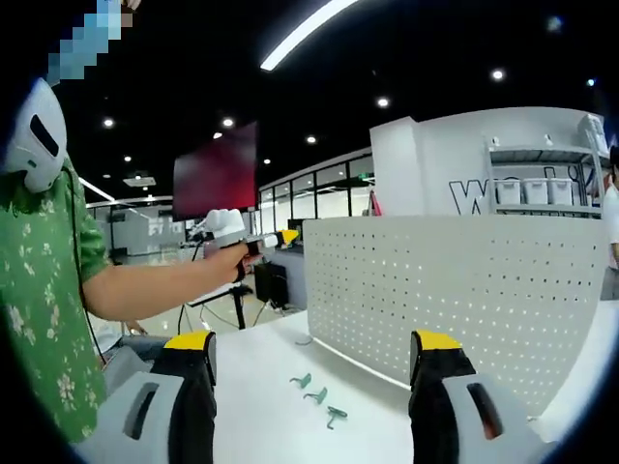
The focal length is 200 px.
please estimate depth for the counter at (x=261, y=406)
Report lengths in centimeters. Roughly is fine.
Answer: Roughly 31 centimeters
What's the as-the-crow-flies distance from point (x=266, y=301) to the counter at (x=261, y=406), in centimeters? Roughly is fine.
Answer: Roughly 262 centimeters
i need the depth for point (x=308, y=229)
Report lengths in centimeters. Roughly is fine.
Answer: Roughly 56 centimeters
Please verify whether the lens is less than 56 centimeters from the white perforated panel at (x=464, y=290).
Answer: Yes
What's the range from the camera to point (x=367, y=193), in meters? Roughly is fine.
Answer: Roughly 3.81 meters
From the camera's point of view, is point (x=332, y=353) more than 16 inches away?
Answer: Yes
